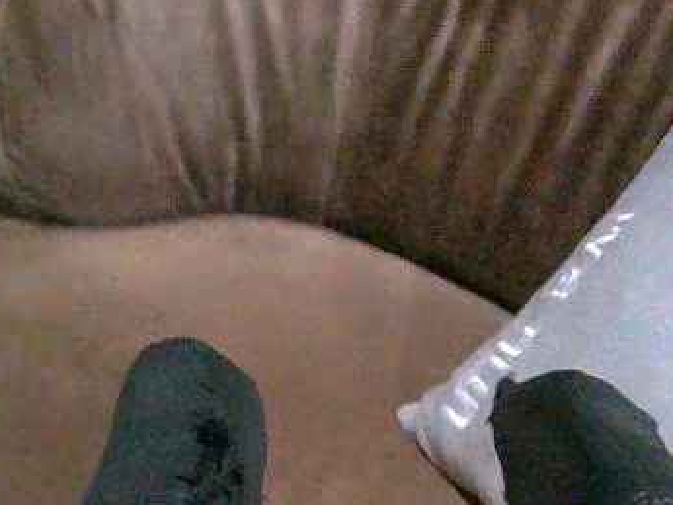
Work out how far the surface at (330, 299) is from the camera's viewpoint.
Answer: 590 millimeters
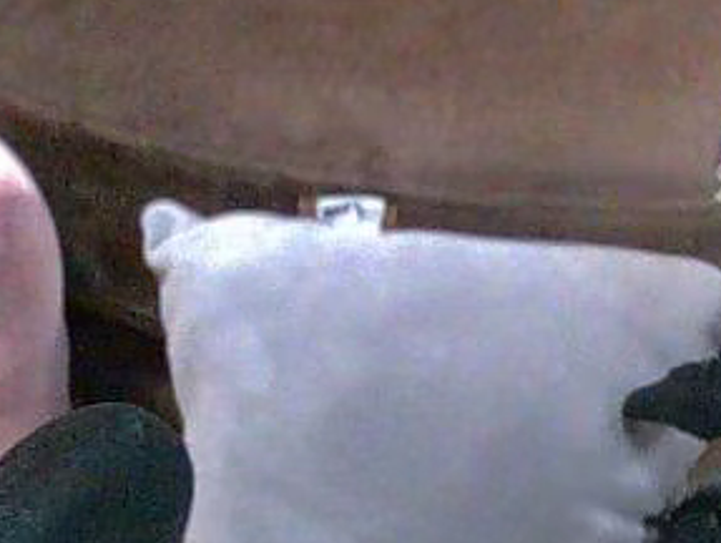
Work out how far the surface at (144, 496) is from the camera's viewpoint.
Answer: 87 millimeters
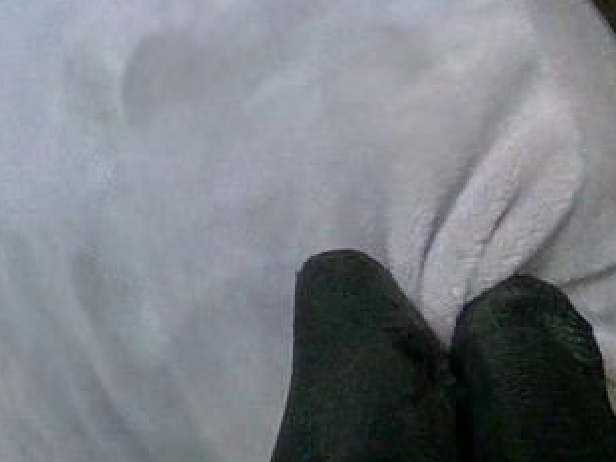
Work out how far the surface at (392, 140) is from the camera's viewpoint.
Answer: 106 millimeters
